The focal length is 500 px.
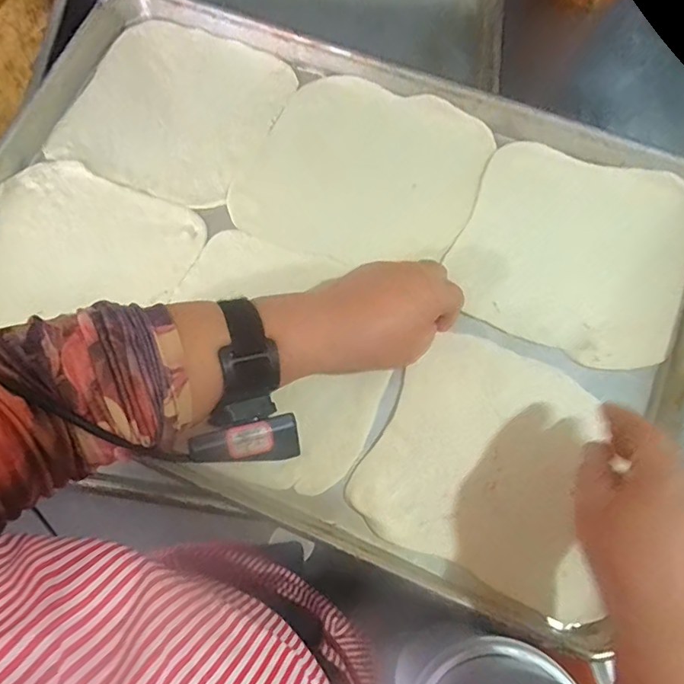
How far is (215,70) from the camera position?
508 millimetres

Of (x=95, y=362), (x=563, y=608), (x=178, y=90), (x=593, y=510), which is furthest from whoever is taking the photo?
(x=178, y=90)

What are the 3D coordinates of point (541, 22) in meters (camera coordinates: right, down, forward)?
(0.273, -0.440, 0.764)

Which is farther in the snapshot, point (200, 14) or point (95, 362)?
point (200, 14)

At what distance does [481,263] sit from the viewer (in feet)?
1.451

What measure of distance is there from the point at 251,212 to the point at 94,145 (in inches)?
6.50

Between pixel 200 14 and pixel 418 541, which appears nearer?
pixel 418 541

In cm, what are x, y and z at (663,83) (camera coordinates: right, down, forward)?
(40.8, -32.6, 70.8)

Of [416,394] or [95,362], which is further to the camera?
[416,394]

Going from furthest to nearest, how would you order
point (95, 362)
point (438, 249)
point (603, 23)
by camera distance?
point (603, 23) → point (438, 249) → point (95, 362)

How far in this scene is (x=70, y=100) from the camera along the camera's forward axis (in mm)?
489

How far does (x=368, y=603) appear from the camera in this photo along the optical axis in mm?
1121

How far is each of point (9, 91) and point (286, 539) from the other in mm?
937

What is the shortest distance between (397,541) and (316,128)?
1.225 ft

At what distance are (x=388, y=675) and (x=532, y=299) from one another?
0.965 meters

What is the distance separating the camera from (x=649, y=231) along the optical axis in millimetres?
458

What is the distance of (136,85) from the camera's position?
1.624 ft

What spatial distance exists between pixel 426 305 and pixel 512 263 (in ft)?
0.447

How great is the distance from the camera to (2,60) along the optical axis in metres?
0.541

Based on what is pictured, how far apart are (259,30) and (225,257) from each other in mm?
232

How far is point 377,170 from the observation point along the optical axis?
47.6cm

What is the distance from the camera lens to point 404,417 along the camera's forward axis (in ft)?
1.277

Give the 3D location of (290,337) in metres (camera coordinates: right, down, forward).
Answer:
(-0.032, -0.002, 0.307)
